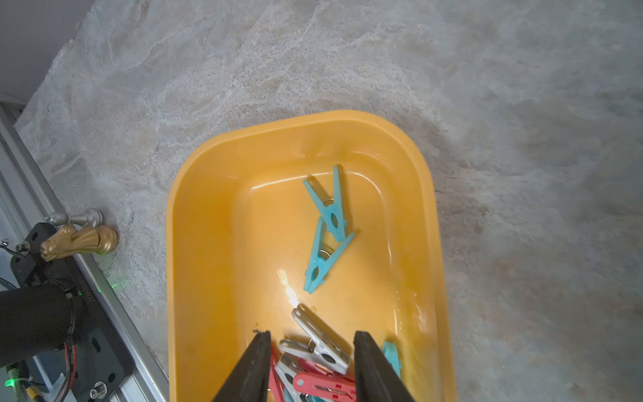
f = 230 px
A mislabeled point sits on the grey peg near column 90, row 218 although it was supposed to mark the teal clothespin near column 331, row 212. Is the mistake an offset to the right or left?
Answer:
left
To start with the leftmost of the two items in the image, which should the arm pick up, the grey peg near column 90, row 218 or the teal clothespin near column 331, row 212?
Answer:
the grey peg
